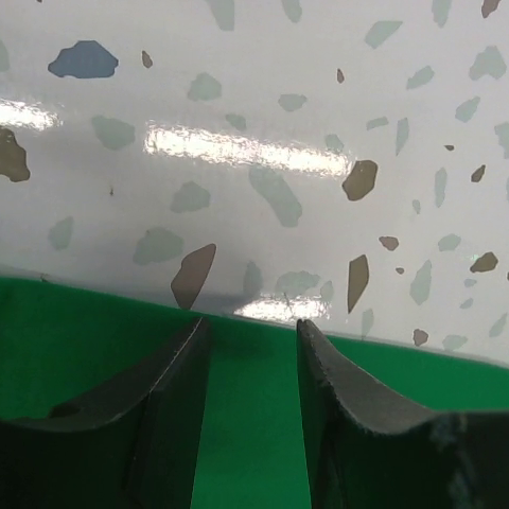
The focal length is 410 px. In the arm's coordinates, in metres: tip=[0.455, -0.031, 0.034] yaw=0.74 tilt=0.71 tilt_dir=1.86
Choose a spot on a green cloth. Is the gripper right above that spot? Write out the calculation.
Green cloth: pixel (17, 347)
Going straight down, the gripper lands at: (236, 309)
Error right in the picture ≈ -0.076 m
Error up in the picture ≈ -0.003 m
Picture right, in the arm's axes = (cos(yaw), sin(yaw)) = (cos(0.74), sin(0.74)) = (0.738, 0.674)
Picture up, in the arm's axes = (-sin(yaw), cos(yaw)) = (-0.674, 0.738)
Move = error right · picture right + error up · picture up = -0.076 · (0.738, 0.674) + (-0.003) · (-0.674, 0.738) = (-0.054, -0.053) m
Target = tip + move = (0.455, -0.031) + (-0.054, -0.053) = (0.401, -0.084) m
Distance to move = √((-0.054)² + (-0.053)²) = 0.076 m
Lined up (within 0.02 m)? 0.076 ≥ 0.02, so no
